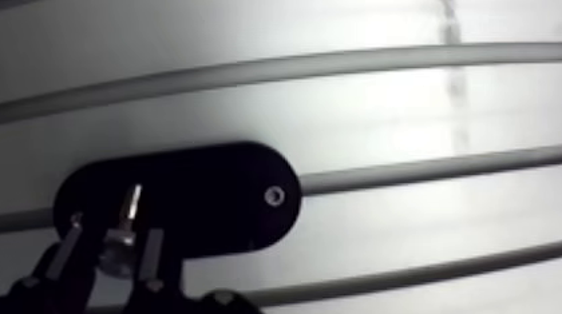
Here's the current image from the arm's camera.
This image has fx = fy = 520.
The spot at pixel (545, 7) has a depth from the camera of 214 mm.
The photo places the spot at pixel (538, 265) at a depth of 238 mm.
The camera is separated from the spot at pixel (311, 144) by 215 mm.
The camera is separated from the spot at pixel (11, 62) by 195 mm.
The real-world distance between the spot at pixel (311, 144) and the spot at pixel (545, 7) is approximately 133 mm.
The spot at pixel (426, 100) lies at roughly 216 mm from the camera.
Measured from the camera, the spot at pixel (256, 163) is 203 mm away.
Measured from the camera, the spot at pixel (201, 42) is 202 mm away.
